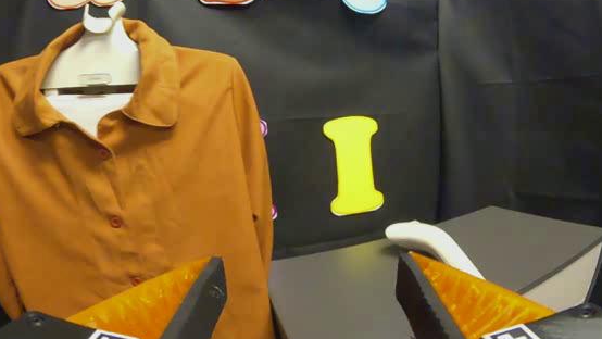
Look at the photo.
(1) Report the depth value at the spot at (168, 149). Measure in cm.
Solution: Close to 41.5 cm.
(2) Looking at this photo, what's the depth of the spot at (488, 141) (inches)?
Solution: Approximately 42.1 in.
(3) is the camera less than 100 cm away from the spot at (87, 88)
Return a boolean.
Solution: true
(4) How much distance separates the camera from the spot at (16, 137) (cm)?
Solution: Around 33.9 cm.
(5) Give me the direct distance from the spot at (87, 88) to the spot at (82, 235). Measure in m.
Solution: 0.211 m or so.
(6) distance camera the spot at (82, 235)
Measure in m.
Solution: I'd estimate 0.379 m.
